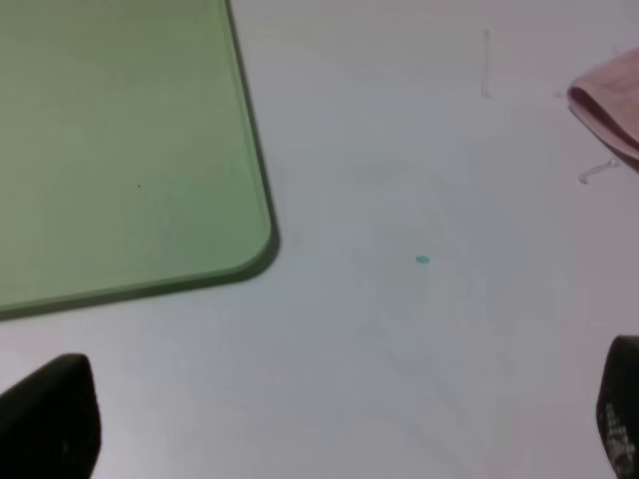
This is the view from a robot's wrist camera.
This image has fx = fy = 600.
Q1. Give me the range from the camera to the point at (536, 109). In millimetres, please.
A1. The point at (536, 109) sits about 492 mm away.

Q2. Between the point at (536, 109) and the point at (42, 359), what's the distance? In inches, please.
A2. Around 15.9 in, point to point.

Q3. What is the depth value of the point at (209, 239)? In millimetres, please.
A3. Looks like 411 mm.

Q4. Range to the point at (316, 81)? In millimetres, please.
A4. The point at (316, 81) sits about 497 mm away.

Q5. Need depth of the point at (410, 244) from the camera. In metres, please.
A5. Close to 0.419 m.

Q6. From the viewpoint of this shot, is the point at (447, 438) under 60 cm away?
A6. yes

